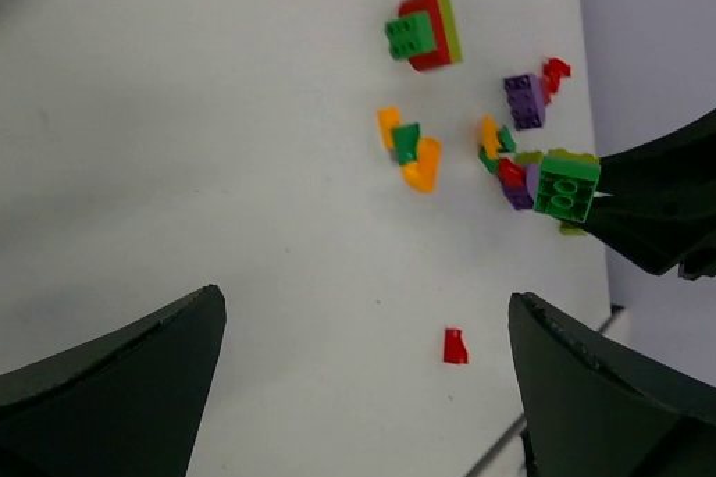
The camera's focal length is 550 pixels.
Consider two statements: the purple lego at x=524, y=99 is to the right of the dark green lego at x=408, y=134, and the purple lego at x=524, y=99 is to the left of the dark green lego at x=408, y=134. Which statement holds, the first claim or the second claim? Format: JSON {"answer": "the first claim"}
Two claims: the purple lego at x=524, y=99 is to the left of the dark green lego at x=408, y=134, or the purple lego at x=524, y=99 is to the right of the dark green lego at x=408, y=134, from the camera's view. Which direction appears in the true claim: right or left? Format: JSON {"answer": "right"}
